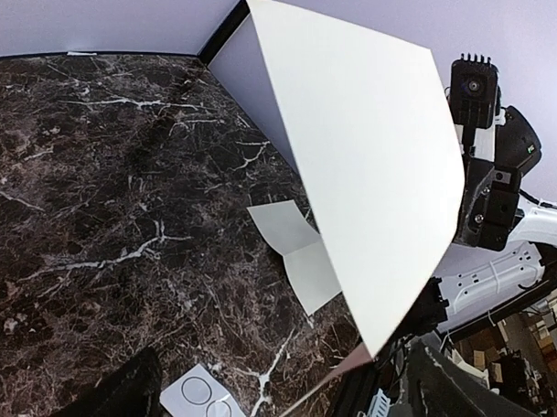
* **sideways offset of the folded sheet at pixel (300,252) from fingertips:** 3.3 cm to the right
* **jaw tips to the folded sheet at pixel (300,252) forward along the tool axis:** 38.2 cm
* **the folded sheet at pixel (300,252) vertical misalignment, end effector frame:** 21.0 cm down
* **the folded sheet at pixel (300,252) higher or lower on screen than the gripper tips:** higher
